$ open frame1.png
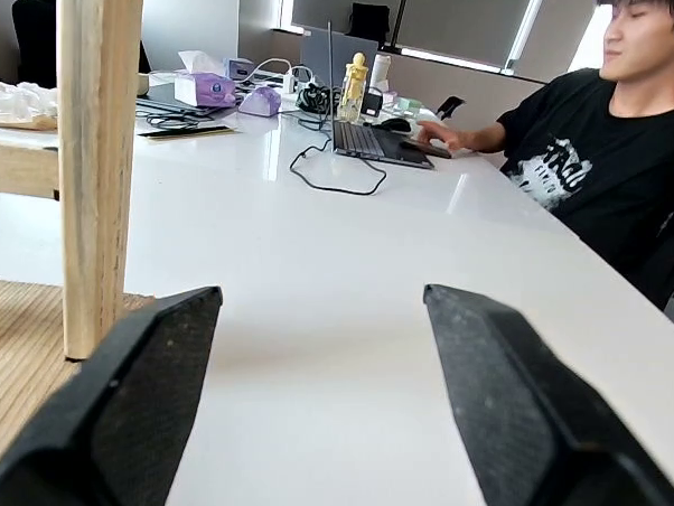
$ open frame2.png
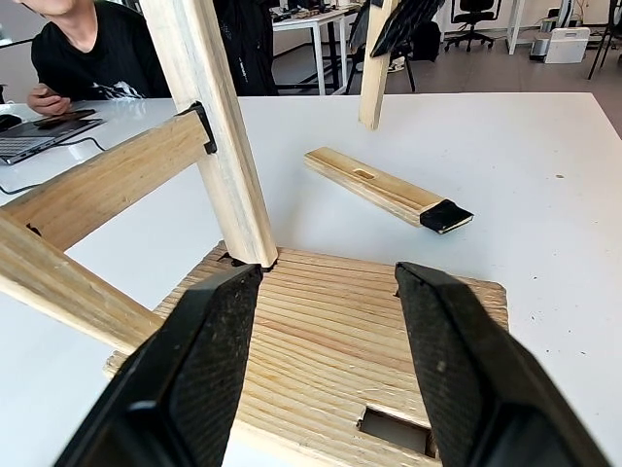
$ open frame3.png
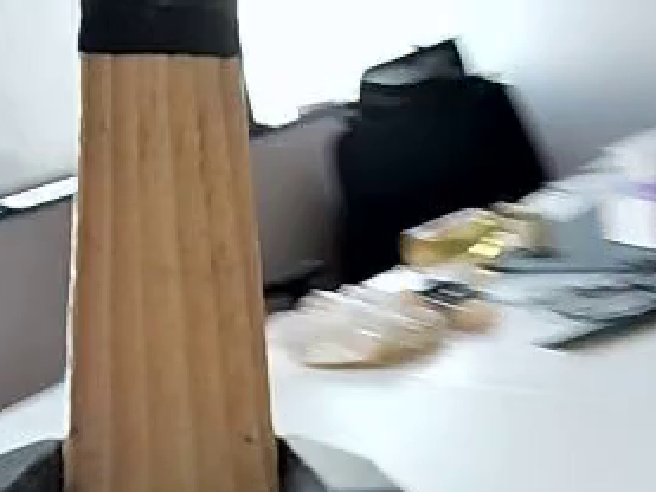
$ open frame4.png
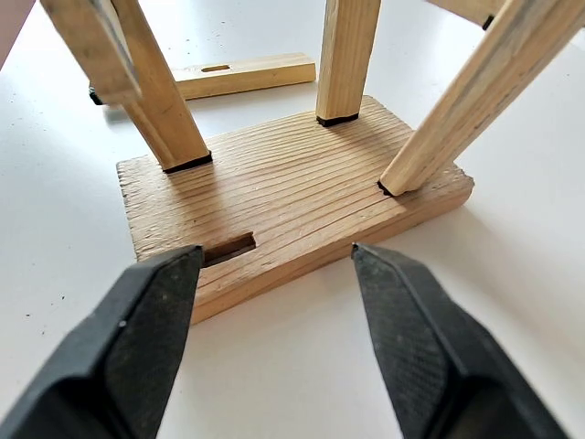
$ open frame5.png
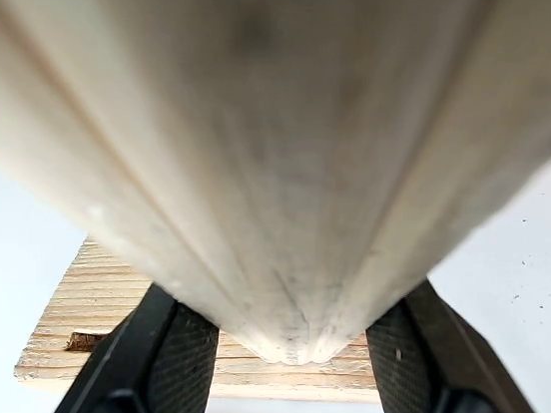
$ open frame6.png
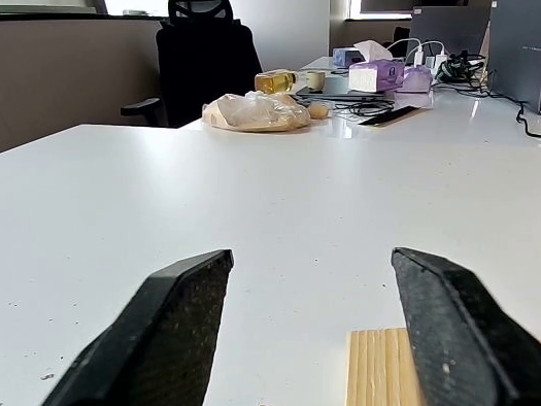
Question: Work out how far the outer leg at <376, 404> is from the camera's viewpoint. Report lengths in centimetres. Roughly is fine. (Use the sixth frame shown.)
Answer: 14

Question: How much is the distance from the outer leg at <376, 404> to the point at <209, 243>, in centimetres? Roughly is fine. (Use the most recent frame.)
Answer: 22

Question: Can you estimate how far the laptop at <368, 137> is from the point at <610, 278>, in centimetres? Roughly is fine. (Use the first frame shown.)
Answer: 62

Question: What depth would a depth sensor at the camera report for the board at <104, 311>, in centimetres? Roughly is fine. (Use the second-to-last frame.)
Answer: 15

